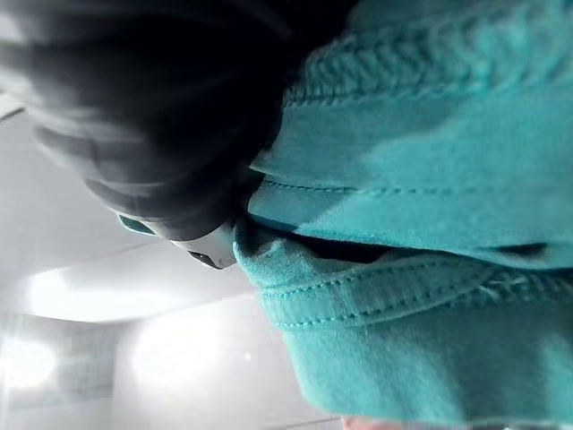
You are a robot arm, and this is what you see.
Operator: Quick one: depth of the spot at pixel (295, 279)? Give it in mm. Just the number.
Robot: 69
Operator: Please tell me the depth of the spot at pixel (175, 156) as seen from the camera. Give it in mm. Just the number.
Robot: 60
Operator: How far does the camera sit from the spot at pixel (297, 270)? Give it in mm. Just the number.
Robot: 68
